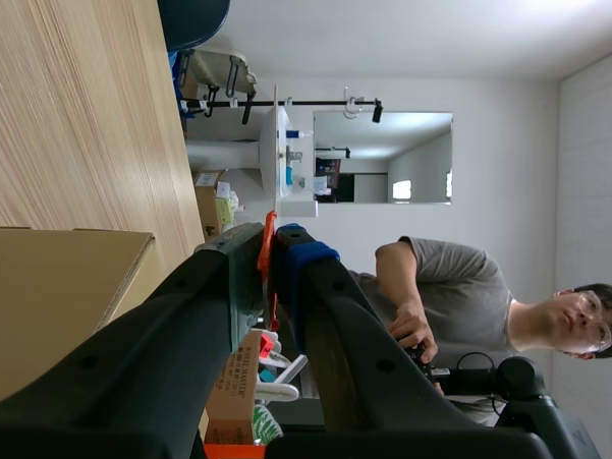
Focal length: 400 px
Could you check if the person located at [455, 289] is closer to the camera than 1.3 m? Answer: yes
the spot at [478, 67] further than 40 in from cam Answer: yes
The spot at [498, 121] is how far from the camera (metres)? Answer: The camera is 2.450 m from the spot at [498, 121].
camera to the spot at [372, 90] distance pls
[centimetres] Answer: Estimated at 247.4 cm.
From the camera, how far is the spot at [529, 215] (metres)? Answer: Maybe 2.485 m.
